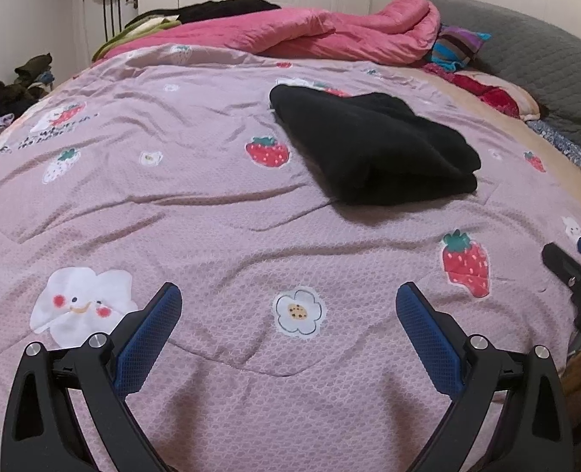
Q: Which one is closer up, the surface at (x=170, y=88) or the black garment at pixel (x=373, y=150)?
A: The black garment at pixel (x=373, y=150)
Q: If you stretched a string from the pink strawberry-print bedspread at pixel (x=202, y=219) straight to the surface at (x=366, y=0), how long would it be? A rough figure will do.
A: 314cm
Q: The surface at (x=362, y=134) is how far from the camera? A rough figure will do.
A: 22cm
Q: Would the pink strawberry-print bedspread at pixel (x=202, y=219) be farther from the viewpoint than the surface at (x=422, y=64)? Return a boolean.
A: False
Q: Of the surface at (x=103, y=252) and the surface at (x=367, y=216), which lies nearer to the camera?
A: The surface at (x=103, y=252)
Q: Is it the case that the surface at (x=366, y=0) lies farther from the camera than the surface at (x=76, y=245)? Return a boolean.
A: True
